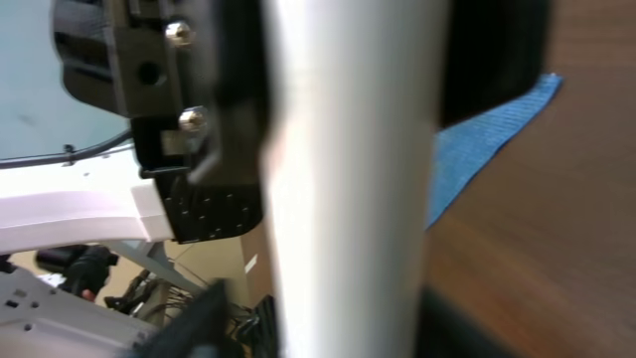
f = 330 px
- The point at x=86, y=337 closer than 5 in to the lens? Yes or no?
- No
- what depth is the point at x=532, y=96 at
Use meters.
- The depth is 0.456 m.
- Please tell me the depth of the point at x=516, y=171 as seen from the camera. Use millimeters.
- The point at x=516, y=171 sits about 410 mm away.
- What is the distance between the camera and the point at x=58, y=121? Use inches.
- Close to 46.5 in.
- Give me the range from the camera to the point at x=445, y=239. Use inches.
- Close to 16.6 in.
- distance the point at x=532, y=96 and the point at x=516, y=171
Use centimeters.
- Estimated: 12.8 cm.
